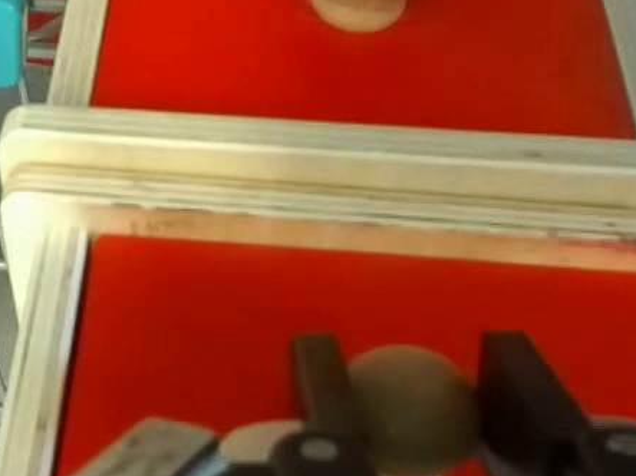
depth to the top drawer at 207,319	7.5 in
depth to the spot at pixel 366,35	9.3 in
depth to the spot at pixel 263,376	7.2 in
